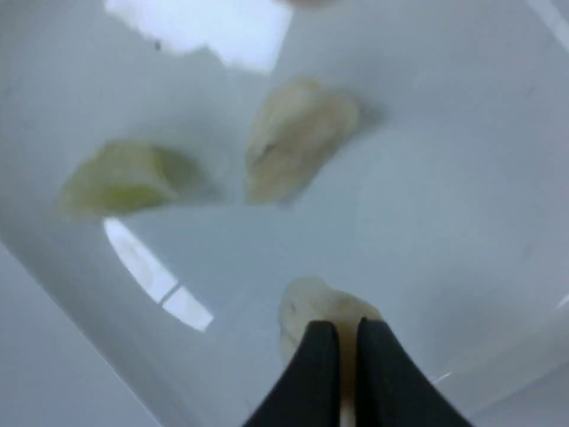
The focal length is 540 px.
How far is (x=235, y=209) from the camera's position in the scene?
0.232 metres

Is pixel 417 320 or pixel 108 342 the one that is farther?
pixel 108 342

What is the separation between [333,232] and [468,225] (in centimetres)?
5.4

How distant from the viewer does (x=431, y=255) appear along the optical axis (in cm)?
21.4

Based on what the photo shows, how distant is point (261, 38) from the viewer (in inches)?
8.67

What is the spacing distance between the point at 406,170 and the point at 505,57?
0.181 feet

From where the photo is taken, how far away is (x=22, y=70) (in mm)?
249

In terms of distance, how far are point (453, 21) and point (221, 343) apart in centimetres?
16.6

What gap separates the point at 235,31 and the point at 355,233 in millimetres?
96

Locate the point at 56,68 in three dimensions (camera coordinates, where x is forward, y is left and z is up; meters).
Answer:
(0.244, 0.098, 0.063)

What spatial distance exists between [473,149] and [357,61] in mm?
57

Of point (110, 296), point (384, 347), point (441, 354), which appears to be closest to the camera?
point (384, 347)

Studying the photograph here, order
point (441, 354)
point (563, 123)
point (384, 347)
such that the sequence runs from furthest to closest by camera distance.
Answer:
point (441, 354), point (563, 123), point (384, 347)

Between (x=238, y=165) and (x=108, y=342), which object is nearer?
(x=238, y=165)

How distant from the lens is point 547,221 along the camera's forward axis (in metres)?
0.200

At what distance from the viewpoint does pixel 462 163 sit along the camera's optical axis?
0.677 feet

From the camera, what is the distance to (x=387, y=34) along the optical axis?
0.208 m

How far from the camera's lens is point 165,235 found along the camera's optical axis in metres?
0.242

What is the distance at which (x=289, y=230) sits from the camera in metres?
0.227

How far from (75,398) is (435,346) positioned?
0.176 m

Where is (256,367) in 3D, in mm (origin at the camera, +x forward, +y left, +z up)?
(242, 13, -69)

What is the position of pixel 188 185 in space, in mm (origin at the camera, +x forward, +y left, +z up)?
(236, 41, 12)

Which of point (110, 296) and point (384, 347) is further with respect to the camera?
point (110, 296)
